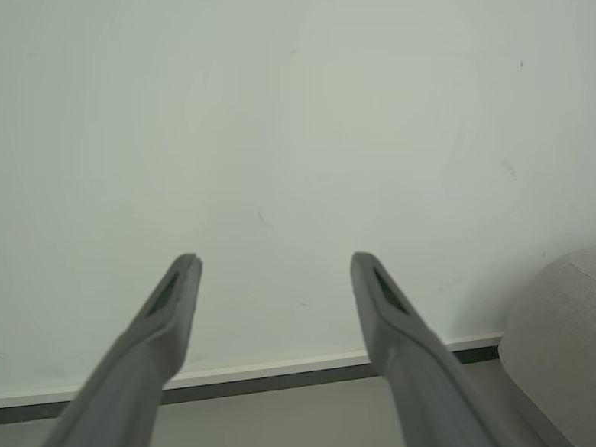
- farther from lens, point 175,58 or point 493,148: point 493,148
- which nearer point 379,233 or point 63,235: point 63,235
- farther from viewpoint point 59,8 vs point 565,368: point 565,368
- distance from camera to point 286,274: 650 mm
